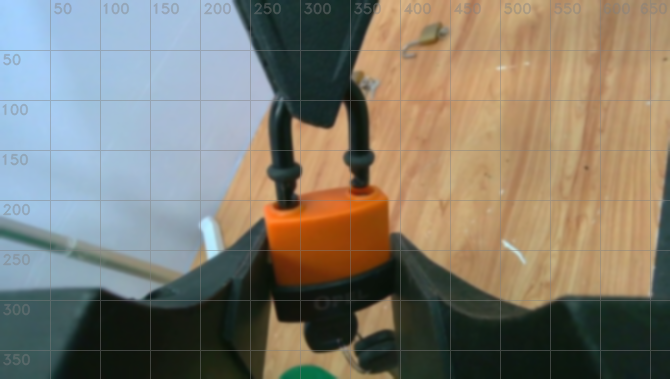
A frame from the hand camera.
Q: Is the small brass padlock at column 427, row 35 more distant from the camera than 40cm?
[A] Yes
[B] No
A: [A] Yes
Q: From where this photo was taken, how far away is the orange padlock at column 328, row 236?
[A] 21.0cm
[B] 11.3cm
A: [B] 11.3cm
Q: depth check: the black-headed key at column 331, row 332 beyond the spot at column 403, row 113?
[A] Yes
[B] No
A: [B] No
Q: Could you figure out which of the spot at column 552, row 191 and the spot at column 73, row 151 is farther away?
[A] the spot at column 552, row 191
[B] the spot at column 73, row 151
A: [B] the spot at column 73, row 151
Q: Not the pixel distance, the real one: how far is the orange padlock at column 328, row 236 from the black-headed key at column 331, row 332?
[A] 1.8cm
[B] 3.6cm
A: [B] 3.6cm
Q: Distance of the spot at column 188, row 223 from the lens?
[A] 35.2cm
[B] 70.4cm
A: [B] 70.4cm
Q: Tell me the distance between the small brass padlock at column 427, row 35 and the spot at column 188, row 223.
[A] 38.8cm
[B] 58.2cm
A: [B] 58.2cm
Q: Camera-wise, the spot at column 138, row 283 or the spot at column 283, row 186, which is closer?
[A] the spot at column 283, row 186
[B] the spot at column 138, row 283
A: [A] the spot at column 283, row 186
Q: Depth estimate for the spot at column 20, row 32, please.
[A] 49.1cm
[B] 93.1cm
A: [A] 49.1cm
